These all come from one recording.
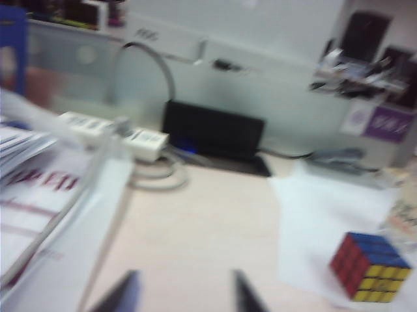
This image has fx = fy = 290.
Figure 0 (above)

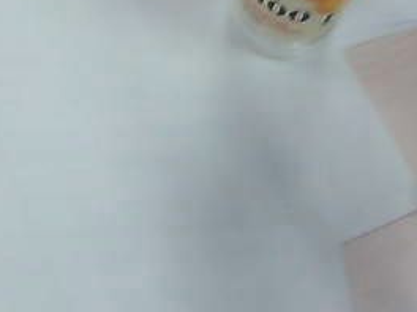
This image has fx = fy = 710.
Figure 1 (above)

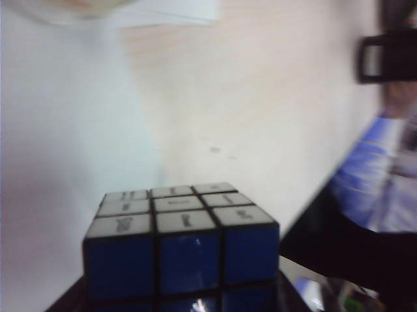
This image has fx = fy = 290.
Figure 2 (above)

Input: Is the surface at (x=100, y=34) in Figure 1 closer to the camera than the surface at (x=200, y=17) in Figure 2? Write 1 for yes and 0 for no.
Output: 0
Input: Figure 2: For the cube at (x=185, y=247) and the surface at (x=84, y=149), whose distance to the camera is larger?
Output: The surface at (x=84, y=149)
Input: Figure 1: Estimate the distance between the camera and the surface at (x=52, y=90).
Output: 41.9 centimetres
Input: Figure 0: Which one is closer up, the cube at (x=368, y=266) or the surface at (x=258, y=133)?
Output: The cube at (x=368, y=266)
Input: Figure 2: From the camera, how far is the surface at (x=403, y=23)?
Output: 51.6 centimetres
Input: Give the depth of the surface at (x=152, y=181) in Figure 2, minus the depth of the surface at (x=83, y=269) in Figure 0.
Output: -9.0 centimetres
